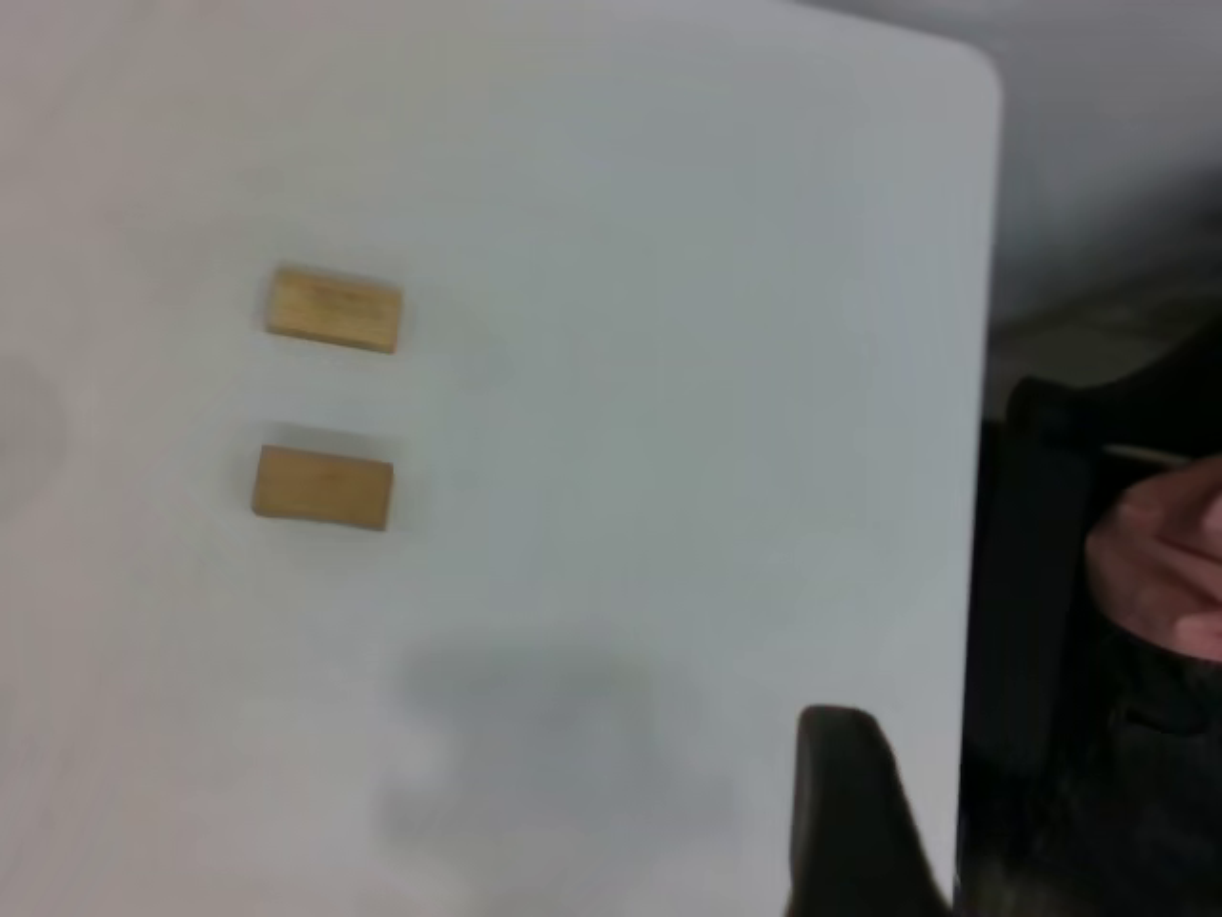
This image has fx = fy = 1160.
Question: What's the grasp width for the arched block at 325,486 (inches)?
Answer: 1.2

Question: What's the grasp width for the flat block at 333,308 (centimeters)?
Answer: 3.3

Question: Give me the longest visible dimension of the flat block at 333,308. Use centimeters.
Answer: 6.4

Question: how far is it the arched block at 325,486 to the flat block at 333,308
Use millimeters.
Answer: 92

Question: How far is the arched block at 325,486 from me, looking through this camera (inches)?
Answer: 21.5

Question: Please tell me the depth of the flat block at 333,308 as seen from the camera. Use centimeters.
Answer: 57.4

